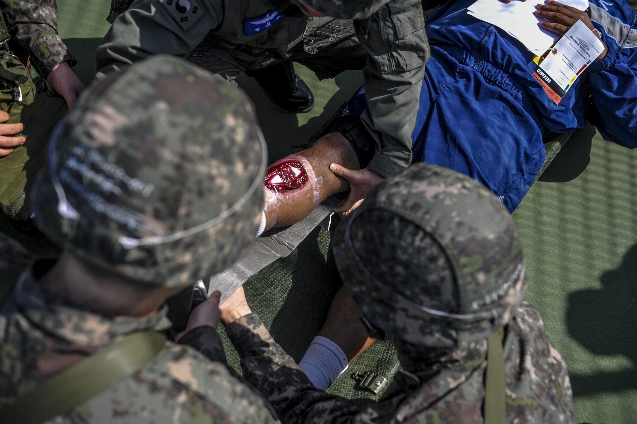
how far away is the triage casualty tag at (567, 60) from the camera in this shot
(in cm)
145.6 centimetres
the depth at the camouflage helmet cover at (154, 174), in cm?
70.2 centimetres
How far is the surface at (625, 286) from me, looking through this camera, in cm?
147.6 centimetres
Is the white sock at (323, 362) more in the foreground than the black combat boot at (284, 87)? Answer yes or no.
yes
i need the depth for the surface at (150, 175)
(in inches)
27.6 inches
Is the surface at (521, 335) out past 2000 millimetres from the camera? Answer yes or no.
no
